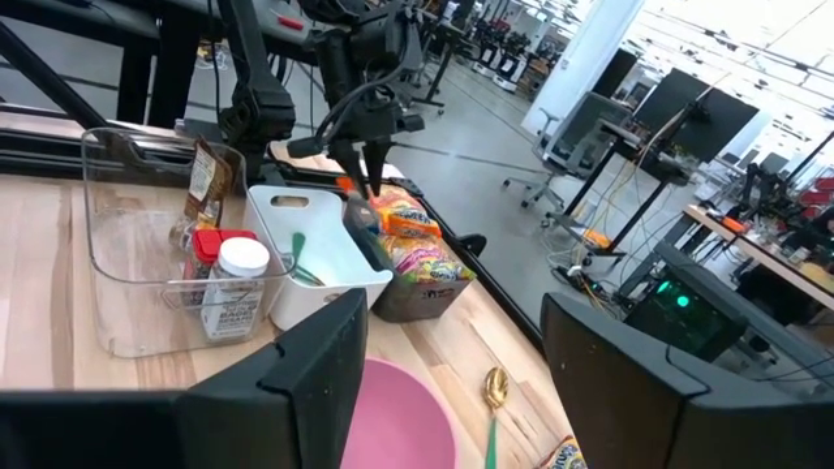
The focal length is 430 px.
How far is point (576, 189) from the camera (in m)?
4.332
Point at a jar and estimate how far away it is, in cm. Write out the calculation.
Pixel: (230, 314)
Edges: (208, 284), (262, 294)
Span in pixels = sqrt((262 - 208)^2 + (294 - 284)^2) = 55 px
Actual span ≈ 5.4 cm
Depth = focal length * actual span / span in pixels = 430 * 5.4 / 55 = 42.2 cm
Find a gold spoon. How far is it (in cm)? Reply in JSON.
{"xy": [497, 383], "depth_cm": 55.6}
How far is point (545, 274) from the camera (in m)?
3.077
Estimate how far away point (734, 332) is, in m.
2.508
